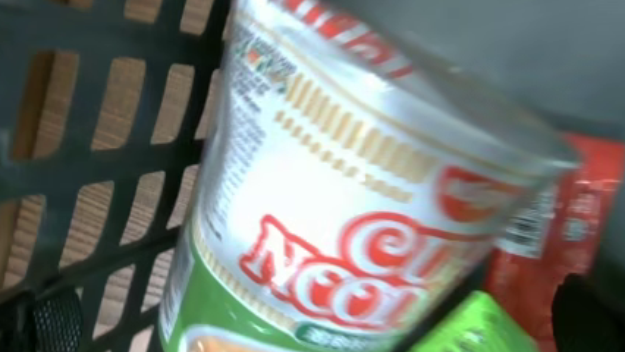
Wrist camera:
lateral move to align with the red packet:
Right 0.077 metres
